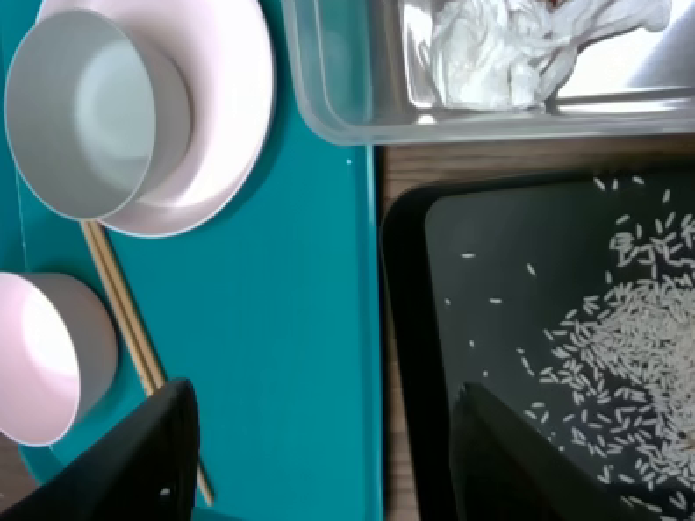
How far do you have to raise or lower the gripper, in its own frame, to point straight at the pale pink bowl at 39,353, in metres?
down: 0.21 metres
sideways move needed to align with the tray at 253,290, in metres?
left: 0.04 metres
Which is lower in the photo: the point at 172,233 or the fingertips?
the fingertips
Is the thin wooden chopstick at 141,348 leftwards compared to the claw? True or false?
true
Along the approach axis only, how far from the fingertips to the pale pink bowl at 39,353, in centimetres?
approx. 27 centimetres
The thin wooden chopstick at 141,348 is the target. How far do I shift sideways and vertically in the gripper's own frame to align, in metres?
left: 0.12 metres / down: 0.18 metres
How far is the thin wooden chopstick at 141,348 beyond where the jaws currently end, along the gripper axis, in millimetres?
approx. 239 millimetres
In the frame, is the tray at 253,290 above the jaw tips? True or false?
true
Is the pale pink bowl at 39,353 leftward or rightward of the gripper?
left
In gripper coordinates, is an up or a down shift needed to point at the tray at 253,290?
down
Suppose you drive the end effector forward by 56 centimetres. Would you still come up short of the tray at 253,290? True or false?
false
